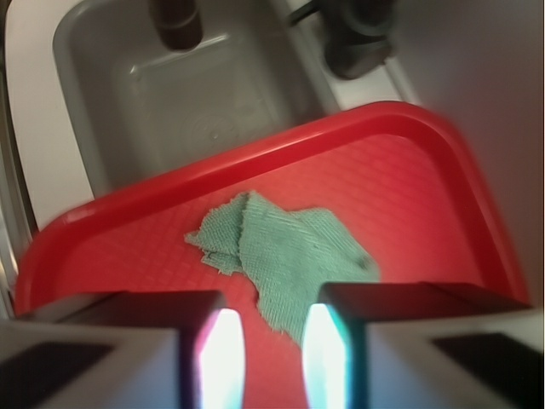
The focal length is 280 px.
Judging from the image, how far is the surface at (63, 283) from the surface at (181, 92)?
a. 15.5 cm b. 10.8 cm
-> a
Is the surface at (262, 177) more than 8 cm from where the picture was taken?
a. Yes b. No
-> a
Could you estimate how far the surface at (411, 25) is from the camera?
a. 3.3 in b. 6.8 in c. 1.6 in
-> b
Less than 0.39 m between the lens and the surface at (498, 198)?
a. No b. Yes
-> b
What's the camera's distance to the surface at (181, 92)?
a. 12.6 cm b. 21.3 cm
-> b
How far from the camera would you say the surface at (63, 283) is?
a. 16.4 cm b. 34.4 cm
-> a
